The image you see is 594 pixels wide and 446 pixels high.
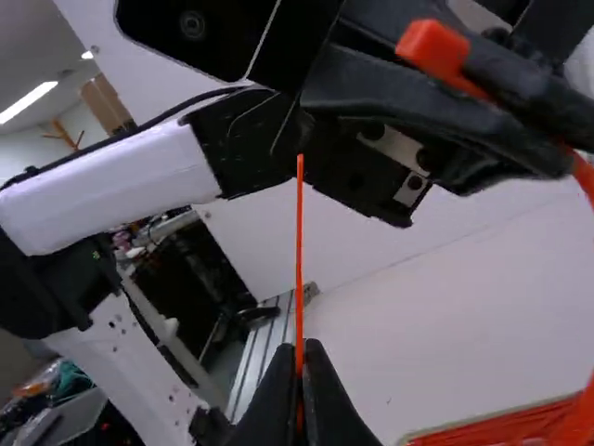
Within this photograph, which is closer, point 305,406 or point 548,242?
point 305,406

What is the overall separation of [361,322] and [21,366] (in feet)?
9.555

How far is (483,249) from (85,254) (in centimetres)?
69.9

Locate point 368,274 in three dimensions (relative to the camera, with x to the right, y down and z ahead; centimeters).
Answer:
(16.7, 11.1, 86.1)

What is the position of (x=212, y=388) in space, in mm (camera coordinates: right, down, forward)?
(-297, 556, 1248)

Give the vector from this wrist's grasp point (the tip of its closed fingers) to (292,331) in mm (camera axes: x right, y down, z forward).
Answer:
(-12, 182, 665)

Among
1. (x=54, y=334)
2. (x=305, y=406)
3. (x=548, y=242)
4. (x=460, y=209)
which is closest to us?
(x=305, y=406)

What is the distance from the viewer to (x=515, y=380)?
0.479 metres

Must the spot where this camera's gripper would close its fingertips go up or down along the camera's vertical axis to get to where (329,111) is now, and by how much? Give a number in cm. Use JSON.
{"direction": "up", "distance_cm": 6.8}

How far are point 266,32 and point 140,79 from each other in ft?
2.287

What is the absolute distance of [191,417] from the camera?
408 mm

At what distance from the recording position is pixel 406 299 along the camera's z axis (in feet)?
2.366

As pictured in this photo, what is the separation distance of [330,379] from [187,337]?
89.85 inches

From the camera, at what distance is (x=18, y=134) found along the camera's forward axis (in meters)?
4.050

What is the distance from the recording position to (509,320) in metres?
0.563

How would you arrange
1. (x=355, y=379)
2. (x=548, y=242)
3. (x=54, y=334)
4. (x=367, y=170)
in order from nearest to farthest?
1. (x=367, y=170)
2. (x=54, y=334)
3. (x=355, y=379)
4. (x=548, y=242)

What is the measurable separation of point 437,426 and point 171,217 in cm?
167.4

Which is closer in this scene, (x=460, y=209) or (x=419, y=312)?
(x=419, y=312)

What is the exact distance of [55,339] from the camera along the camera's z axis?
329 mm

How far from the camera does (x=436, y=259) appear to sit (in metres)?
0.779

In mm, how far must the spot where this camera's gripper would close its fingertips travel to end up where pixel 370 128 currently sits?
73

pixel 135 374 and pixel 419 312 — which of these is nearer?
pixel 135 374

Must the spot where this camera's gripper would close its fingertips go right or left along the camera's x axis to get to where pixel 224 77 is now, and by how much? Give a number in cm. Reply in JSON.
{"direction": "left", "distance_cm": 2.5}

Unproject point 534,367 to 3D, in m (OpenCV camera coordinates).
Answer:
(0.316, 0.187, 0.482)

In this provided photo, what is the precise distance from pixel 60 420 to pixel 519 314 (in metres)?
1.531

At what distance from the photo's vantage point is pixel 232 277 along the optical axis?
2211 mm

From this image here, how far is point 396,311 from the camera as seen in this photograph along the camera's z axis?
0.706 metres
